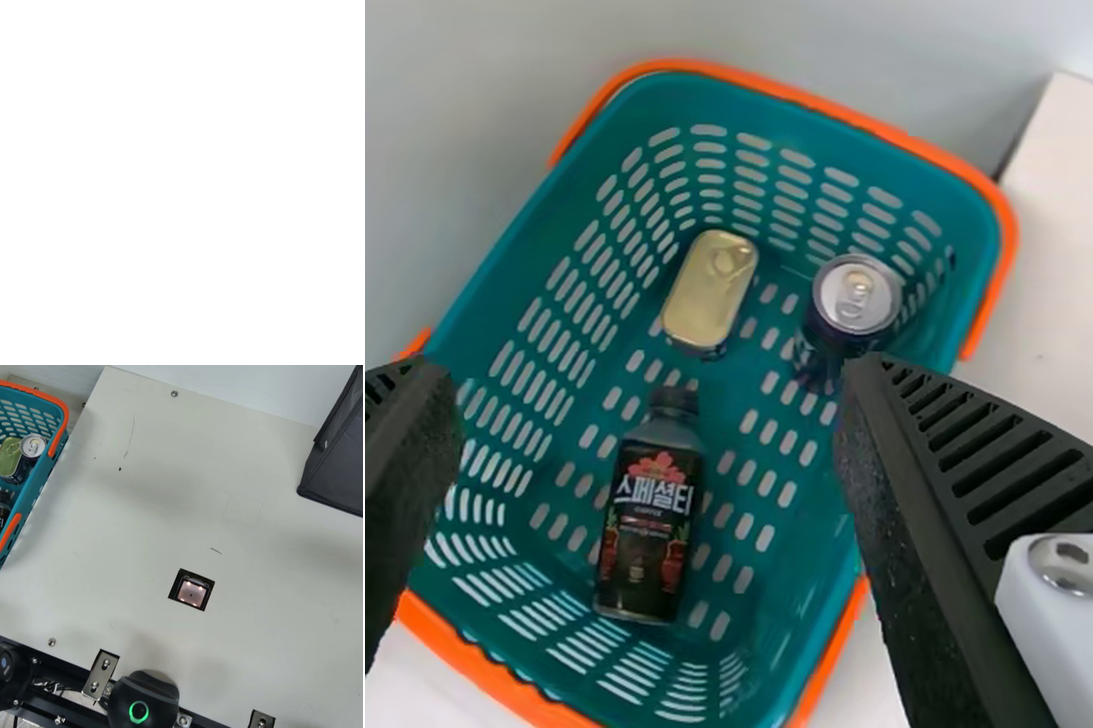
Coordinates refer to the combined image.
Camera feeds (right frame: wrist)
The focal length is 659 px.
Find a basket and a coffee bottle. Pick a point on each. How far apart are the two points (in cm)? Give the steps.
Basket: pixel (861, 149), depth ≈ 43.3 cm
Coffee bottle: pixel (648, 535), depth ≈ 44.4 cm
Offset across the image ≈ 29.5 cm
Depth offset = 44.4 − 43.3 = 1.1 cm
Straight-line distance = √(offset across the image² + depth offset²) = √(29.5² + 1.1²) = 29.5 cm
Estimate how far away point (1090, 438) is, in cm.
38.6
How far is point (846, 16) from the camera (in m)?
0.533
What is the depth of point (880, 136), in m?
0.422
